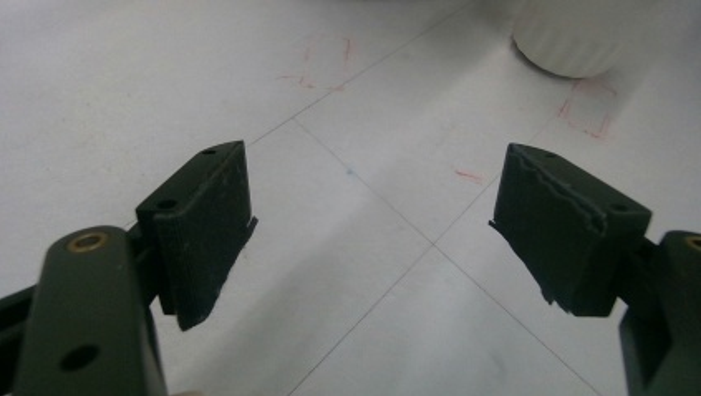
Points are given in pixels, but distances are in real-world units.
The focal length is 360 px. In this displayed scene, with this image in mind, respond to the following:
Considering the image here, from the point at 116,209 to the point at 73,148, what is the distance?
4.1cm

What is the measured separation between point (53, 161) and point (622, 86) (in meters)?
0.304

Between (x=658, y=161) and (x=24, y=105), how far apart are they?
0.321 meters

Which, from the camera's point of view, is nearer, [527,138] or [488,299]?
[488,299]

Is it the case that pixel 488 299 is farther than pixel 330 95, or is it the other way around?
pixel 330 95

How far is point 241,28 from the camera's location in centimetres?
21.1

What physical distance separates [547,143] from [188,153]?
0.181 meters

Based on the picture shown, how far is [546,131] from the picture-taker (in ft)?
0.634

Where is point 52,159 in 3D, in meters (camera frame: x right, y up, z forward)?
(-0.132, 0.017, 0.158)

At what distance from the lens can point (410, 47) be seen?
8.50 inches

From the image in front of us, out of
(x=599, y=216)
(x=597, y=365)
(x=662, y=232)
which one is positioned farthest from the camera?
(x=662, y=232)

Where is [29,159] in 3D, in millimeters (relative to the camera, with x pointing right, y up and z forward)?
(-142, 17, 157)

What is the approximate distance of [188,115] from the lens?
17.7cm

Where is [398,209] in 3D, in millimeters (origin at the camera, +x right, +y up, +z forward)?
(22, -5, 163)

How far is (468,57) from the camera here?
217 millimetres

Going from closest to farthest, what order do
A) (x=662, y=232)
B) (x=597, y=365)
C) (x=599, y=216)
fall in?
(x=599, y=216), (x=597, y=365), (x=662, y=232)

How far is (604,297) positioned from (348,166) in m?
0.116

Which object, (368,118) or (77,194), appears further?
(368,118)

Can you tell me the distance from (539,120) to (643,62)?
0.321ft

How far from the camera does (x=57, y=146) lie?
0.162 meters

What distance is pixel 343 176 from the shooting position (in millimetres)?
169

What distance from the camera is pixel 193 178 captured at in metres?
0.085

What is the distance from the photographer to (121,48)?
0.639ft
